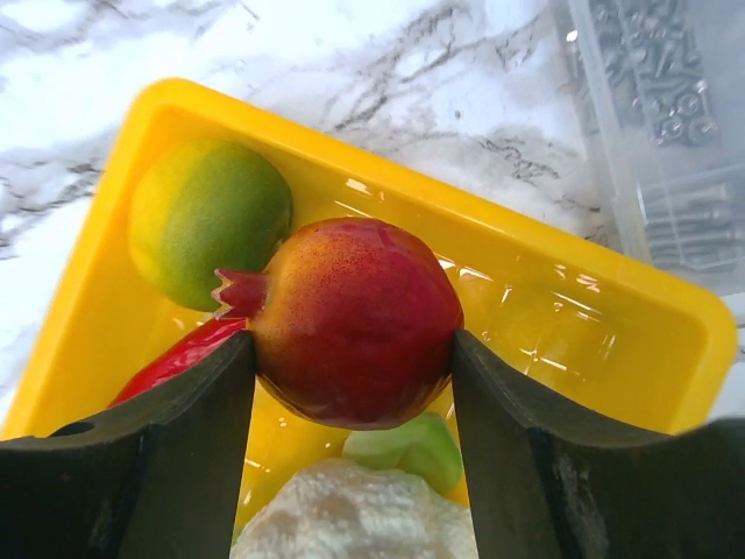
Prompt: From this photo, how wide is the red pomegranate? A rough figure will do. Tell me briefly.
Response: Looks like 6 centimetres.

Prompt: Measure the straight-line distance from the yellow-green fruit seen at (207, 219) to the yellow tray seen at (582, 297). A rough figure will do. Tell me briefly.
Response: Best guess: 16 centimetres.

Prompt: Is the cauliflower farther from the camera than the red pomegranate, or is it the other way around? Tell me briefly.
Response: The cauliflower is the more distant one.

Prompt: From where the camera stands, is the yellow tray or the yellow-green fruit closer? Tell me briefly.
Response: the yellow-green fruit

